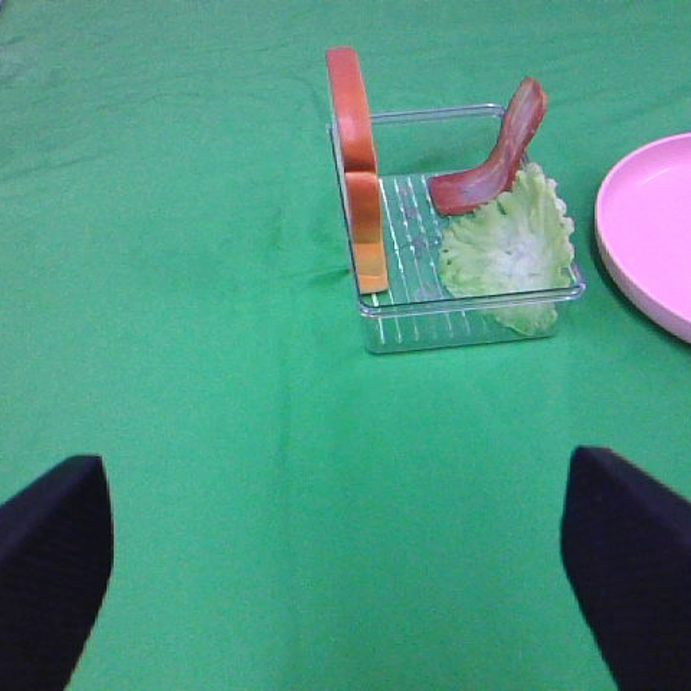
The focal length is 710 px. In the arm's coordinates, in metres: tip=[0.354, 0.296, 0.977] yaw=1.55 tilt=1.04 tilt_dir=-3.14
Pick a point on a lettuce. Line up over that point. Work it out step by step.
Lettuce: pixel (506, 252)
Going straight down, the gripper lands: below the picture
Error right in the picture ≈ 0.115 m
Error up in the picture ≈ 0.284 m
Picture right, in the arm's axes = (cos(yaw), sin(yaw)) = (cos(1.55), sin(1.55)) = (0.021, 1.000)
Picture up, in the arm's axes = (-sin(yaw), cos(yaw)) = (-1.000, 0.021)
Move = error right × picture right + error up × picture up = 0.115 × (0.021, 1.000) + 0.284 × (-1.000, 0.021) = (-0.282, 0.121) m
New position = tip + move = (0.354, 0.296) + (-0.282, 0.121) = (0.072, 0.417) m
Length of the move = √((-0.282)² + 0.121²) = 0.307 m
Lined up to begin with (within 0.02 m)? 0.307 ≥ 0.02, so no
